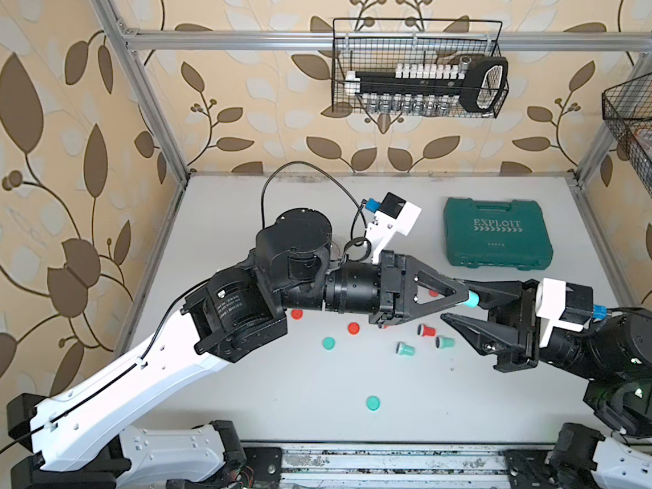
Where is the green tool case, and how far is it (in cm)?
(515, 234), 103.8 cm
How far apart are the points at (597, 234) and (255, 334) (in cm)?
103.2
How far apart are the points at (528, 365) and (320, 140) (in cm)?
86.3
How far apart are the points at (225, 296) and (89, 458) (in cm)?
20.1
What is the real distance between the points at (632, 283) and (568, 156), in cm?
38.7
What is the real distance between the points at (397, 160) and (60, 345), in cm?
90.0
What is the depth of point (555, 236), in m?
1.09
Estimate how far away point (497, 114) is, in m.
0.90
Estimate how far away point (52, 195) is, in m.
0.75
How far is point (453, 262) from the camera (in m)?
1.01
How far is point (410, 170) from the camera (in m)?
1.26
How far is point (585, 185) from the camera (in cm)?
126.2
